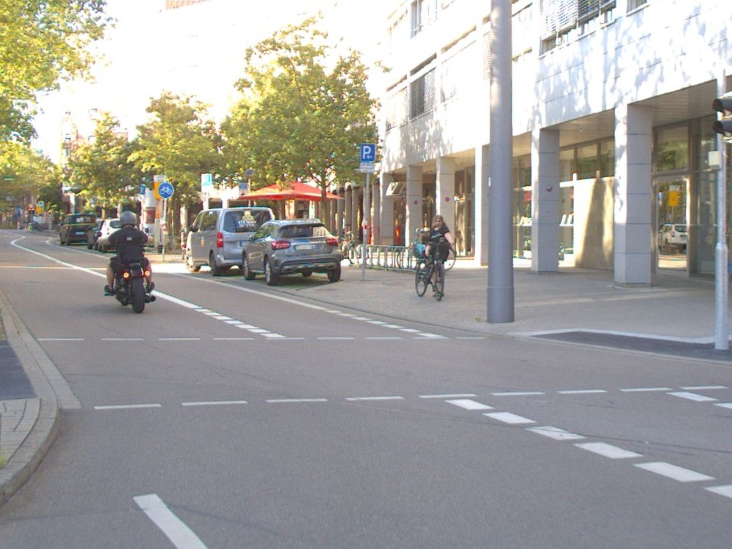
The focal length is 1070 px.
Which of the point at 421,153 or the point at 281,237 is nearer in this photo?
the point at 281,237

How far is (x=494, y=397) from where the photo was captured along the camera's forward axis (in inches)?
322

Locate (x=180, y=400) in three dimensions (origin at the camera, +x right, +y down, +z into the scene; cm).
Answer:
(-131, 85, 782)

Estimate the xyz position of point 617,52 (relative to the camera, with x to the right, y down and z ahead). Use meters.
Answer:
(5.37, -4.54, 22.43)

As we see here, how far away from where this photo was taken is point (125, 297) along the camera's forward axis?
17166mm

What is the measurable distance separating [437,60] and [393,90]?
10519 mm

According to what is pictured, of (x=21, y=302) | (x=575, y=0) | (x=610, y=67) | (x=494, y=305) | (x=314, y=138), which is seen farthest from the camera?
(x=314, y=138)

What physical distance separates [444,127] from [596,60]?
15584 mm

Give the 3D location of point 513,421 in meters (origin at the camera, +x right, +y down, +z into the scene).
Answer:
(0.99, 0.94, 7.19)

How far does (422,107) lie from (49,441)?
37.0 m

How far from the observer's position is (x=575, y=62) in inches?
994

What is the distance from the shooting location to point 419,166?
5339 centimetres

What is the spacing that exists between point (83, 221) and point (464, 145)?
36.0 m

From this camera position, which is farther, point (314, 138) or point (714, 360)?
point (314, 138)

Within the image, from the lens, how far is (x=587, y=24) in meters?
24.3

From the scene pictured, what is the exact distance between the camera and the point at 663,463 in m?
5.91

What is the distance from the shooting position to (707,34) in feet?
60.4

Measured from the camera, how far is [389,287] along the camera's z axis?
20.7 metres

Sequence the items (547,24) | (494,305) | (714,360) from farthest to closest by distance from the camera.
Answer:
(547,24) → (494,305) → (714,360)

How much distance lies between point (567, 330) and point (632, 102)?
9.64 meters

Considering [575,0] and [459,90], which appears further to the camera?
[459,90]

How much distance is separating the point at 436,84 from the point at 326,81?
563 centimetres

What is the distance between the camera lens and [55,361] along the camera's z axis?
32.3ft
